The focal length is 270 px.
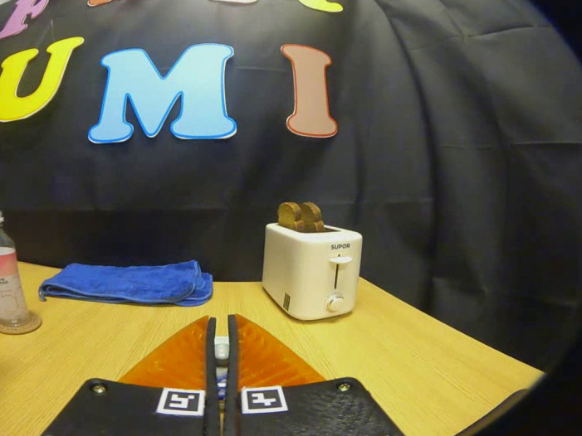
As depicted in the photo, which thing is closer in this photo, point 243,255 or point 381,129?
point 243,255

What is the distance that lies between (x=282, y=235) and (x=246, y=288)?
0.659 feet

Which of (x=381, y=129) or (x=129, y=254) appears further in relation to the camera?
(x=381, y=129)

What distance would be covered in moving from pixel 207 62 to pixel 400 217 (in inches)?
27.09

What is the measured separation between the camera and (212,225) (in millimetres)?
594

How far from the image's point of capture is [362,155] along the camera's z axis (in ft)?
2.364

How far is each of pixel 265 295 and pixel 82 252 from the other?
460 millimetres

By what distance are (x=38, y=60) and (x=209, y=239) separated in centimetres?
78.7

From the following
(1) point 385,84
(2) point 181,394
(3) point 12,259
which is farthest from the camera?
(1) point 385,84

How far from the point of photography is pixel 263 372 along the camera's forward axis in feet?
0.288

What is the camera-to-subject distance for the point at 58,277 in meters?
0.375

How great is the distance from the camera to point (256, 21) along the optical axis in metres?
0.587

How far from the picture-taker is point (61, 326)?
26.5 centimetres

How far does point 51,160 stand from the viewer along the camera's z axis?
43.1 centimetres

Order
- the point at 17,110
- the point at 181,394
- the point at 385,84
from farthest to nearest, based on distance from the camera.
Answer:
the point at 385,84 → the point at 17,110 → the point at 181,394

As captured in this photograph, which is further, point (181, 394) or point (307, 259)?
point (307, 259)

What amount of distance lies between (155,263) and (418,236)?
0.680 m

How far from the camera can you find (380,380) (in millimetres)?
256

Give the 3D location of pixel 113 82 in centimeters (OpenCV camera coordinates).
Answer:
(-41.4, -38.5, 46.5)

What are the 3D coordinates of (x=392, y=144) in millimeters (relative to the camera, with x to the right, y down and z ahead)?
(300, -225, 699)

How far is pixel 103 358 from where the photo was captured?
0.762ft

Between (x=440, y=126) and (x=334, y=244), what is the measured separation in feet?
1.724

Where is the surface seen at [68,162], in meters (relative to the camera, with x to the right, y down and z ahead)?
(-0.513, -0.146, 0.451)
